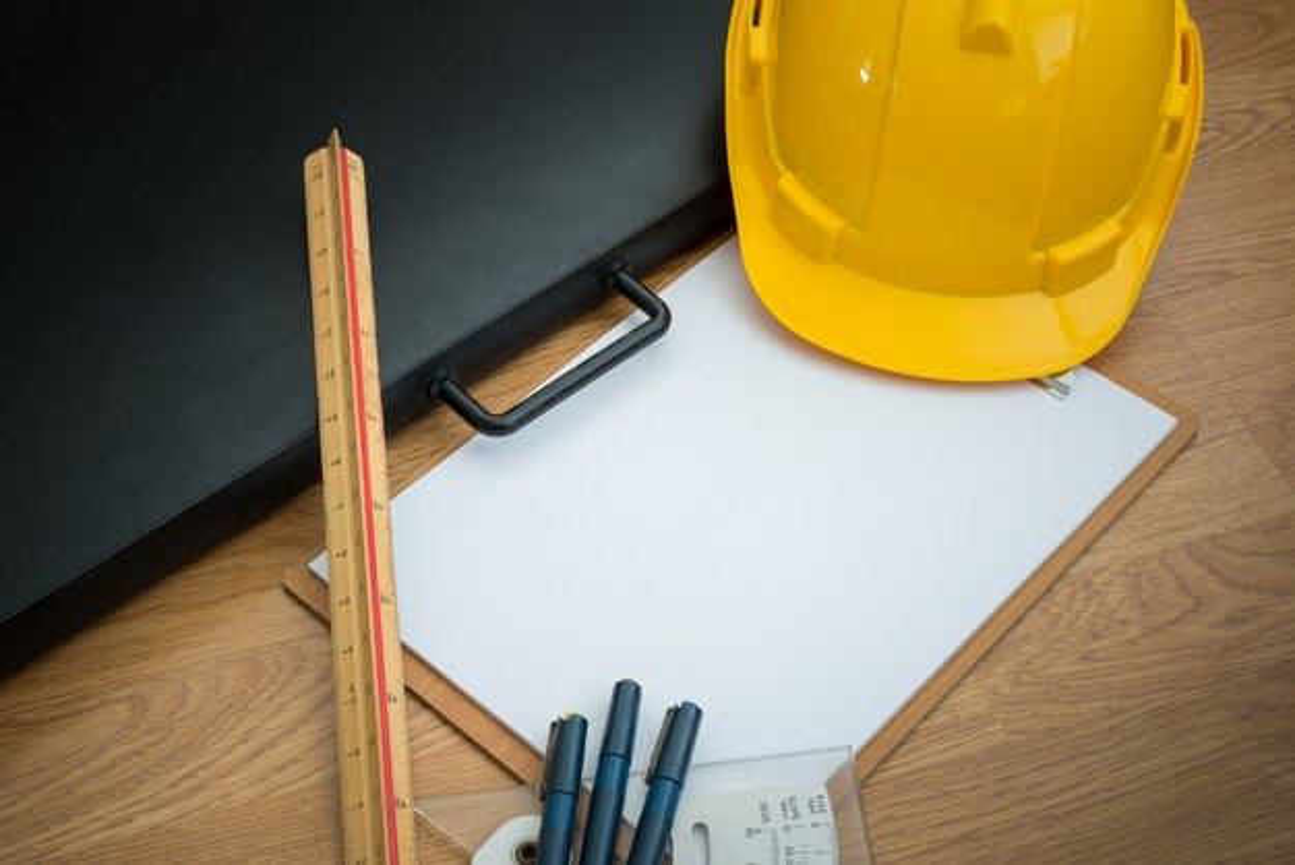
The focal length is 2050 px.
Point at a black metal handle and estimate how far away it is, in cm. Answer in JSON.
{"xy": [565, 379], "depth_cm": 85.8}
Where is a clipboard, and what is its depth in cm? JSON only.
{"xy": [907, 714], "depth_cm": 79.9}
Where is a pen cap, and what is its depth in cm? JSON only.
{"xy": [675, 743], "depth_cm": 76.2}
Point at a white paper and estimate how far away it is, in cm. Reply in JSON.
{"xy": [747, 528], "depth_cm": 84.1}
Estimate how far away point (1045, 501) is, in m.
0.855
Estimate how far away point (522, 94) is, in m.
0.914
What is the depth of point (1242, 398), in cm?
89.3
